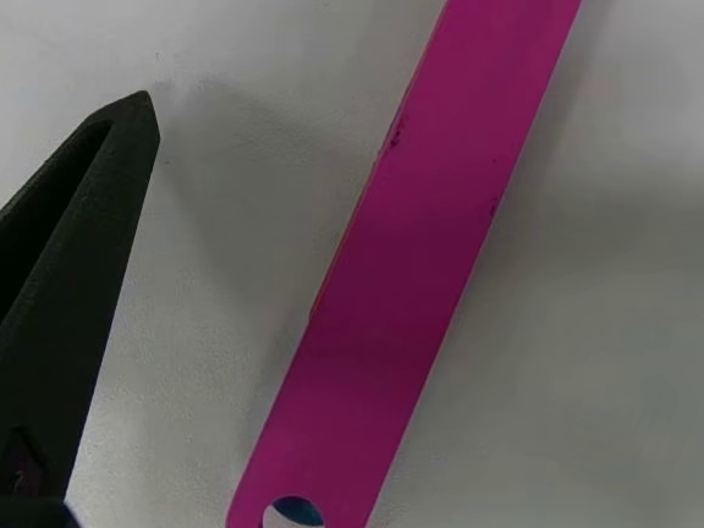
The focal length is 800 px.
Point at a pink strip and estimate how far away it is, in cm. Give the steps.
Pixel: (414, 238)
Endpoints: (372, 171), (491, 220)
Size in pixels = √((491 - 372)² + (220 - 171)²) = 129 px
Physical size ≈ 2.0 cm
Distance from the camera = focal length × physical size / size in pixels = 800 × 2.0 / 129 = 12.4 cm
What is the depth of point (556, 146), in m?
0.142
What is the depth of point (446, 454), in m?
0.134
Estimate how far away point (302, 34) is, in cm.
14.2
